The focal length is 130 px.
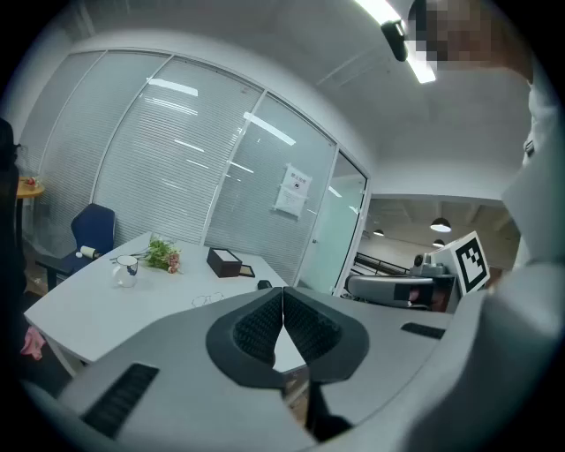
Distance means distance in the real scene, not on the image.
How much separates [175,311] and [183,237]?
2.569ft

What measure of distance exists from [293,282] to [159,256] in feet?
4.691

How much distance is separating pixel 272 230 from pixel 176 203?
0.891 meters

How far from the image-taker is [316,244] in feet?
5.610

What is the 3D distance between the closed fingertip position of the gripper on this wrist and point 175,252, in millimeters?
634

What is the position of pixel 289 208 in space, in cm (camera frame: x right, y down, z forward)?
(7.9, -15.4, 137.8)

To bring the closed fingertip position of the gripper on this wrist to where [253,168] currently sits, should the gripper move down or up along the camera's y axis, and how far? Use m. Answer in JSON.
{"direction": "up", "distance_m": 0.562}

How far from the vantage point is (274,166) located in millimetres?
1248

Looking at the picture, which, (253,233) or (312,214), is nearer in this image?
(253,233)

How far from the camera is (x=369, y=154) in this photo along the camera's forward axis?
2114 mm

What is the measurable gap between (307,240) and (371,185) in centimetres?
183.3

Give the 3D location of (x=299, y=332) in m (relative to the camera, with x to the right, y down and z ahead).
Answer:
(0.013, 0.079, 0.080)

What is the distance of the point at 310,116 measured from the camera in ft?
4.379

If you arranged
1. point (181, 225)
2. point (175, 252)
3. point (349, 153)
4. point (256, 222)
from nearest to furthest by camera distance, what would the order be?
point (175, 252) < point (181, 225) < point (256, 222) < point (349, 153)

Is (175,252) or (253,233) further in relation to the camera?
(253,233)

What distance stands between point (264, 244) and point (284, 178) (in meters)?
0.692

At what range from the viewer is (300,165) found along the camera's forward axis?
4.590 ft

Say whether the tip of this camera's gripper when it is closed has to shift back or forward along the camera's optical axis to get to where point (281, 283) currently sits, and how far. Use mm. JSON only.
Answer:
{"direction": "forward", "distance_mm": 704}

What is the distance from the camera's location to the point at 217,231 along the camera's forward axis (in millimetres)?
1070

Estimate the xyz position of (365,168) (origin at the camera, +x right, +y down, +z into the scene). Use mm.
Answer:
(1536, -1009, 2082)

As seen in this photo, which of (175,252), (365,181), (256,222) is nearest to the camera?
(175,252)

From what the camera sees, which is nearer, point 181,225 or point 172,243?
point 172,243

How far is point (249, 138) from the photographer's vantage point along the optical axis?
3.580 ft

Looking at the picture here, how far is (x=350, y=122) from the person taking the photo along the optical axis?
1755mm

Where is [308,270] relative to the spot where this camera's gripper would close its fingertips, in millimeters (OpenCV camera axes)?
(353, 578, 1591)

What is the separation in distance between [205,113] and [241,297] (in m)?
1.415
